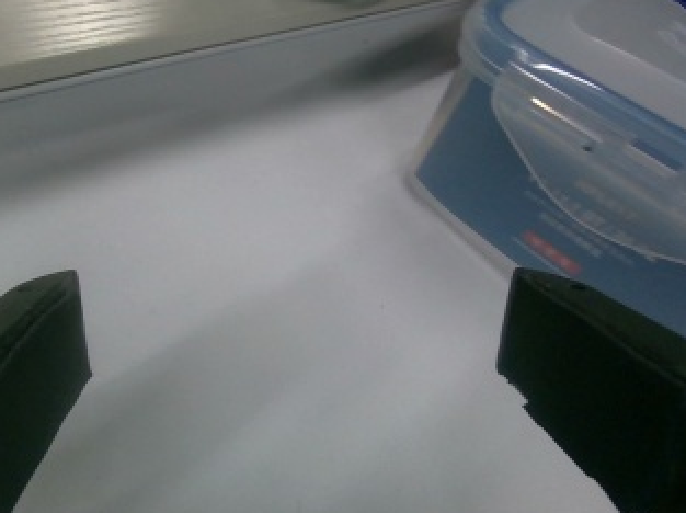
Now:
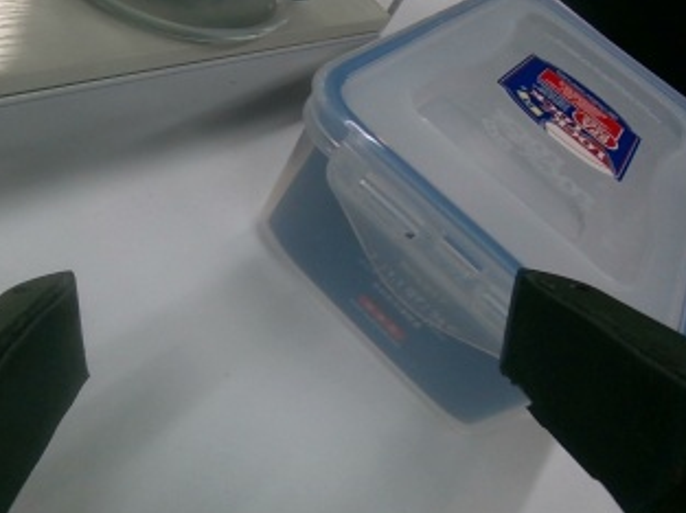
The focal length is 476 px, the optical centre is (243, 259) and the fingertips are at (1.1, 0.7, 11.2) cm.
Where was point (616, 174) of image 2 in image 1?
out of view
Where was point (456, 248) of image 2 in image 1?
[648, 151]
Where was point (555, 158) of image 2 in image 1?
out of view
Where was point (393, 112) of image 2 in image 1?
[559, 34]
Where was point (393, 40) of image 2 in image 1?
out of view
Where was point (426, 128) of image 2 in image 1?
[597, 44]
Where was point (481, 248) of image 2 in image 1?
[679, 146]
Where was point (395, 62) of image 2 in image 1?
out of view
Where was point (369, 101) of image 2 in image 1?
[531, 26]
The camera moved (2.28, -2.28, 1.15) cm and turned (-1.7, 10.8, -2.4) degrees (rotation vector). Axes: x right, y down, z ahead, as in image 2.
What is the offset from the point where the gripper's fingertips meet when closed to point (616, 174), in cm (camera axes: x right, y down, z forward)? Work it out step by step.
In image 1: out of view, so can't triangulate
Depth by eye ≈ 15.5 cm
Right of the camera ≈ 12.3 cm
Down from the camera ≈ -2.8 cm
From the fingertips = (right, down, depth) − fingertips = (12.3, -2.8, 15.5) − (1.1, 0.7, 11.2) = (11.2, -3.5, 4.3) cm
Between the fingers? no
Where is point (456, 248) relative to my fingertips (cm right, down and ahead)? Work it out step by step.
In image 1: (648, 151)
Lens distortion: small
Corrected for the turn = (648, 151) rotated by (1.7, -10.8, 2.4) degrees = (519, 164)
Parallax in y = 164 − 248 = -84 px
Pixels from centre = 164 − 259 = -95 px
Depth = (focal length × move down − pixels from centre × move ahead) / parallax = (476 × (-2.28) − (-95) × 1.15) / (-84) = (-1085.28 − (-109.25)) / (-84) = -976.03 / (-84) = 11.6 cm
Right of the camera = (x − centre x) × depth / focal length = (456 − 243) × 11.6 / 476 = 5.2 cm
Down from the camera = (y − centre y) × depth / focal length = (248 − 259) × 11.6 / 476 = -0.3 cm
From the fingertips = (right, down, depth) − fingertips = (5.2, -0.3, 11.6) − (1.1, 0.7, 11.2) = (4.1, -1.0, 0.4) cm
Between the fingers? maybe
